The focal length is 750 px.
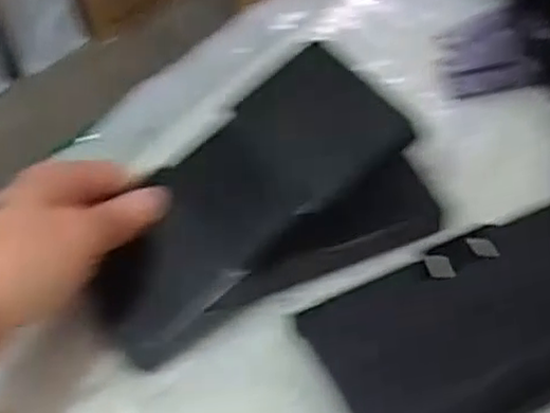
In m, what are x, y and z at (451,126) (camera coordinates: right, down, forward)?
(0.101, -0.046, 0.431)

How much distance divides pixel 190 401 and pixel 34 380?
0.258ft

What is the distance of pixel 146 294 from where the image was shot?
0.36 metres

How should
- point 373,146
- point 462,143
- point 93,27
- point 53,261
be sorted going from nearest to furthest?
1. point 53,261
2. point 373,146
3. point 462,143
4. point 93,27

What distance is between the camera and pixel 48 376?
358mm

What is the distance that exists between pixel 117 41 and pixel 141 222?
4.776ft

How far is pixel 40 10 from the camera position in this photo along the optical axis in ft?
5.29

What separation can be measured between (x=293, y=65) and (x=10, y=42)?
1.41m

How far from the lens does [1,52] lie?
62.83 inches

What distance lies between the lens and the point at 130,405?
345 mm

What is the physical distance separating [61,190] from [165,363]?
93 mm

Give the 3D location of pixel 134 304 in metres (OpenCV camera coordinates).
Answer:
(-0.066, 0.046, 0.356)

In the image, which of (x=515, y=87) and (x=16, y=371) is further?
(x=515, y=87)

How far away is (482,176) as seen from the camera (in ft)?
1.31

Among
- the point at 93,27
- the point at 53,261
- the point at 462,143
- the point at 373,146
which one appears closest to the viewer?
the point at 53,261

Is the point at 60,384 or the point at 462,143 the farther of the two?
the point at 462,143

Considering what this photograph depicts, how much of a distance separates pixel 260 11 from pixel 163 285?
220 millimetres

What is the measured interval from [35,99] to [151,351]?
145.2 centimetres

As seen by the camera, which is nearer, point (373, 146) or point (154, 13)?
point (373, 146)

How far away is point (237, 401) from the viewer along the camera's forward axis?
1.106 ft

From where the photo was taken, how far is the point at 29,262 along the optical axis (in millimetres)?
294

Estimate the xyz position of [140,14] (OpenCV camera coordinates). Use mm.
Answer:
(-303, -431, 1703)

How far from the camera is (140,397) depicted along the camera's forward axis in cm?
34.6
